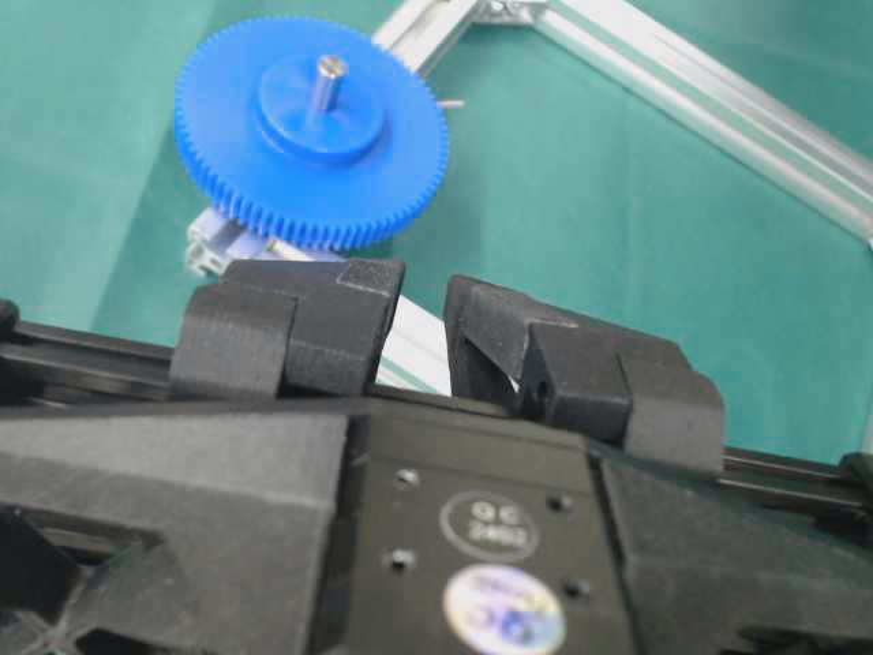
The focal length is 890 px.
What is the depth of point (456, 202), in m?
0.425
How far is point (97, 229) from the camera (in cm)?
37.3
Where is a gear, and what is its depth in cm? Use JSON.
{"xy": [311, 134], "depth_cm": 34.9}
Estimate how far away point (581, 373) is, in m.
0.123
